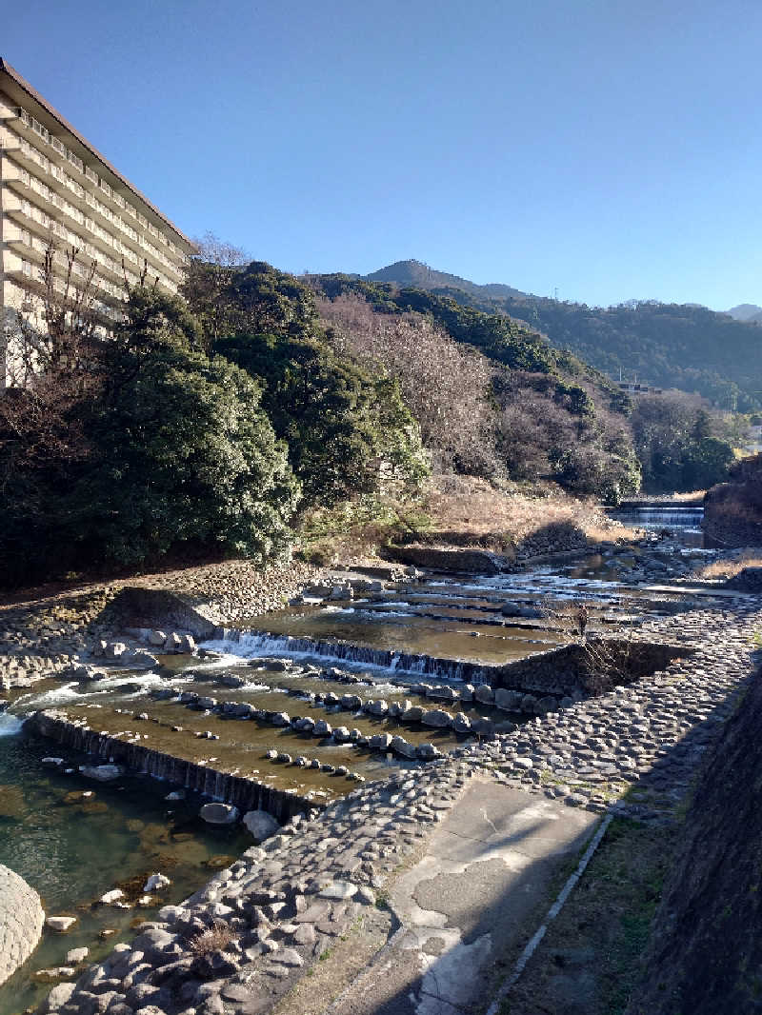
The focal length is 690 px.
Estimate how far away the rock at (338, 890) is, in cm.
527.0
